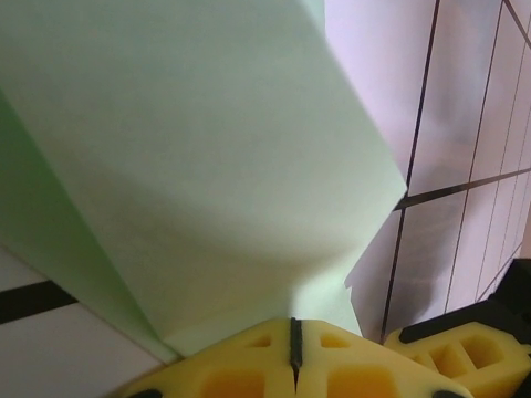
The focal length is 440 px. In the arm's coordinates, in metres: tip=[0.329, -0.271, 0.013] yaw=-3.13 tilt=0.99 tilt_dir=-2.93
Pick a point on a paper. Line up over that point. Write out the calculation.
Paper: pixel (153, 46)
Going straight down, the gripper lands at: (270, 330)
Error right in the picture ~ -0.025 m
Error up in the picture ~ 0.060 m
Picture right, in the arm's axes = (cos(yaw), sin(yaw)) = (cos(-3.13), sin(-3.13)) = (-1.000, -0.012)
Picture up, in the arm's axes = (-sin(yaw), cos(yaw)) = (0.012, -1.000)
Move = error right * picture right + error up * picture up = -0.025 * (-1.000, -0.012) + 0.060 * (0.012, -1.000) = (0.026, -0.060) m
Goal = tip + move = (0.329, -0.271) + (0.026, -0.060) = (0.355, -0.331) m
Distance to move = sqrt(0.026**2 + (-0.060)**2) = 0.065 m
Lined up before the move (within 0.02 m)? 0.065 >= 0.02, so no
